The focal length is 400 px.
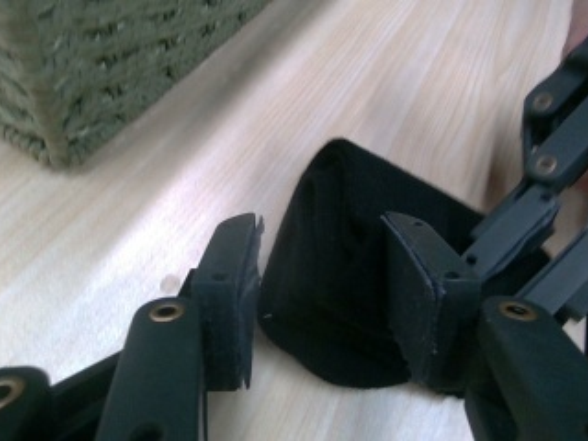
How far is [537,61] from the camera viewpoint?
0.273 metres

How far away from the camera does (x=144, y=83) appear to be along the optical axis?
14.5 cm

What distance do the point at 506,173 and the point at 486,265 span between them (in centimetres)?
11.6

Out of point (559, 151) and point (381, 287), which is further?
point (559, 151)

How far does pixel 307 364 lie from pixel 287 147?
0.090 m

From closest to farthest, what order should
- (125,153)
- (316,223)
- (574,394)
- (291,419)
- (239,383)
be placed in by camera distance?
(574,394), (239,383), (316,223), (291,419), (125,153)

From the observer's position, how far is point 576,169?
11.8 centimetres

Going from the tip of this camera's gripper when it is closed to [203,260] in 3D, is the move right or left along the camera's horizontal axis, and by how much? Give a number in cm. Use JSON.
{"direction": "left", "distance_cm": 2.4}

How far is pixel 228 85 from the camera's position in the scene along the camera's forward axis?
0.177 meters

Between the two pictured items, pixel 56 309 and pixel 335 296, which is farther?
pixel 56 309

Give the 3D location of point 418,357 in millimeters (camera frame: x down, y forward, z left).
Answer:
(27, 79, -24)

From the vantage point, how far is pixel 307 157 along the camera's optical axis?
6.71 inches

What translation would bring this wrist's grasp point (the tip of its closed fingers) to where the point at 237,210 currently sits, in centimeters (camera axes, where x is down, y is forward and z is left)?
(-1.1, 3.4, 2.7)

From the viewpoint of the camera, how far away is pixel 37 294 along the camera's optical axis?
11.4 cm

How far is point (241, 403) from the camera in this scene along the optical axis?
11.7cm

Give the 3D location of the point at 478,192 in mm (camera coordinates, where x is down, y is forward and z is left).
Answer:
(-14, 192, -88)

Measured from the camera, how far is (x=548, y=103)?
0.124m

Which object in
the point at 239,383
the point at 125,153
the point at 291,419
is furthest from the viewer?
the point at 125,153

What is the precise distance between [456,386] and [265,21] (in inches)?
7.60

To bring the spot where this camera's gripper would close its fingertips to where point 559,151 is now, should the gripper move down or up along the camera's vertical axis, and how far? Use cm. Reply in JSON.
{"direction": "up", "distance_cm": 2.7}

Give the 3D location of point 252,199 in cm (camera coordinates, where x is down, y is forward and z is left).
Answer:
(-0.8, 15.2, 1.6)

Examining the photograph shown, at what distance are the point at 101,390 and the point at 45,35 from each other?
0.280 ft

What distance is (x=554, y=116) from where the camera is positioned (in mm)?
125

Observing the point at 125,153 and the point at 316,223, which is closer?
the point at 316,223

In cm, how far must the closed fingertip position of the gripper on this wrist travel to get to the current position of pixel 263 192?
4.9

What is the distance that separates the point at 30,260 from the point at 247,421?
0.267 ft

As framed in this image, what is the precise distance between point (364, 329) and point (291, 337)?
0.061 ft
